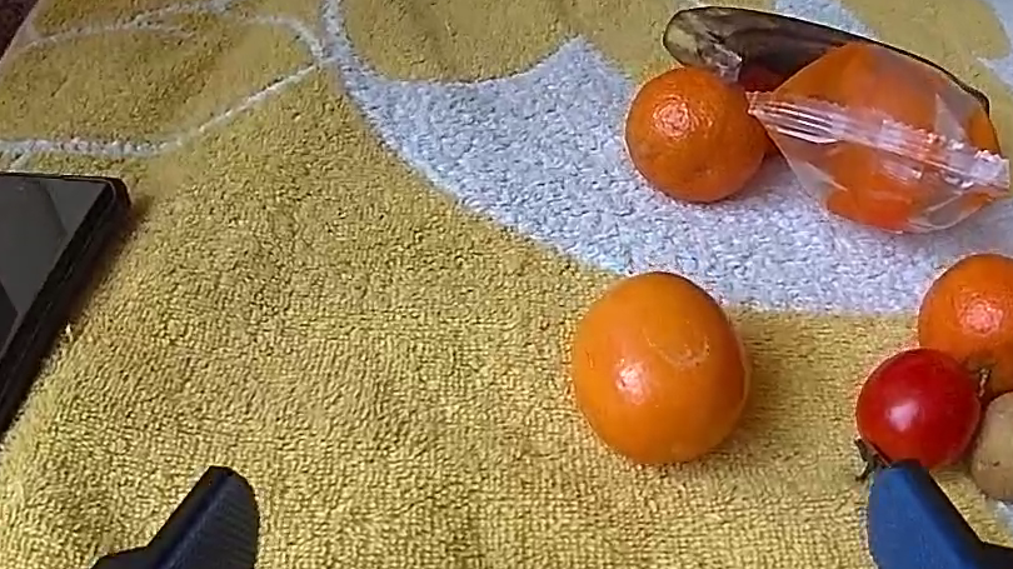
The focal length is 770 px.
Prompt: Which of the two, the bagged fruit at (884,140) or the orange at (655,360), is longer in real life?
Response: The bagged fruit

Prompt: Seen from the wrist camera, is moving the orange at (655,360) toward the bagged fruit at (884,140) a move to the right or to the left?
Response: Right

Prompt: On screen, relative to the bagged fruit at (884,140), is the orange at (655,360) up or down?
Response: Down

